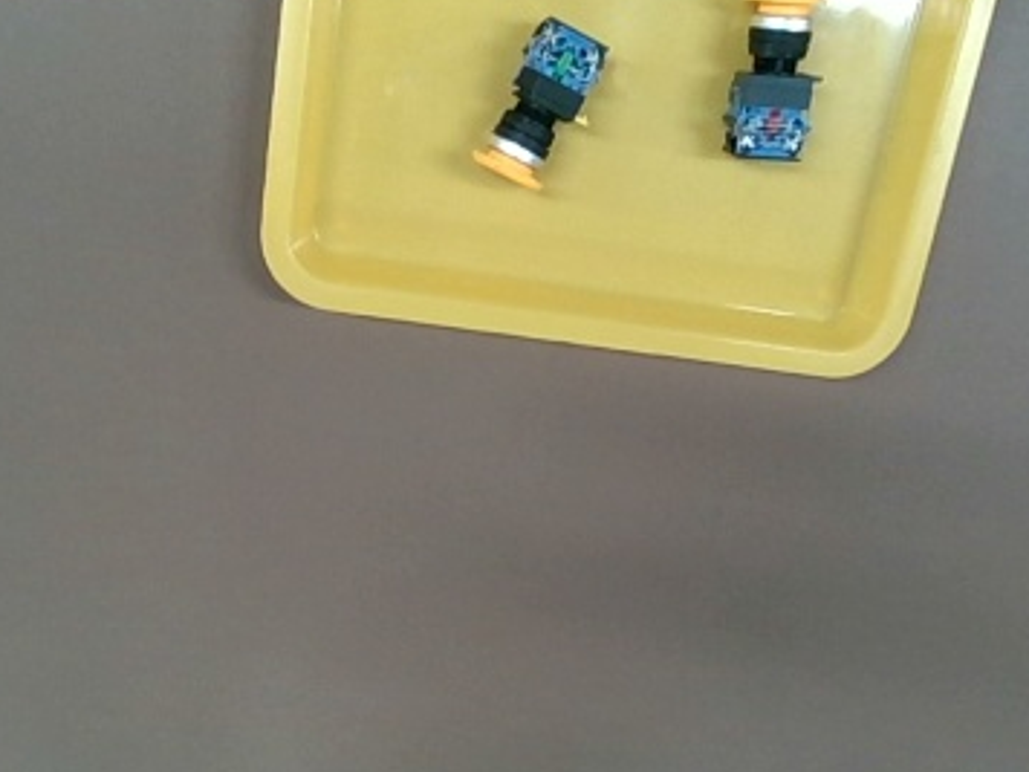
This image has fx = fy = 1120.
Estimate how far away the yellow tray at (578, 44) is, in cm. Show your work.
Real size ≈ 33.3 cm
Edges: (284, 4), (965, 97)
Apparent size = √((965 - 284)² + (97 - 4)²) = 687 px
Distance from the camera = focal length · real size / apparent size = 1120 · 33.3 / 687 = 54.3 cm
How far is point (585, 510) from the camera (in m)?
0.63
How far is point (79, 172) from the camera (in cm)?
56.3
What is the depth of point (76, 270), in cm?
57.8
